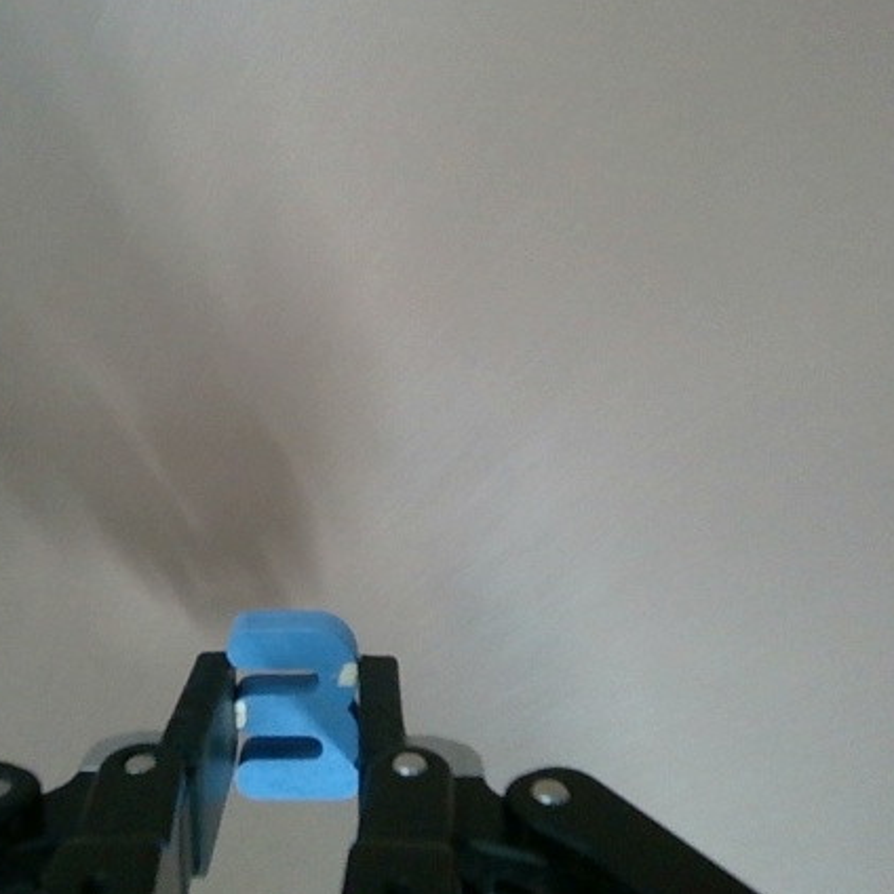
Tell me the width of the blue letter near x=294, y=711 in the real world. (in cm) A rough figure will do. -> 2 centimetres
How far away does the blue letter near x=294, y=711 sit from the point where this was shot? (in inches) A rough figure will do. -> 6 inches
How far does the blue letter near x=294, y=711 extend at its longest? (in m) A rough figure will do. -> 0.04 metres
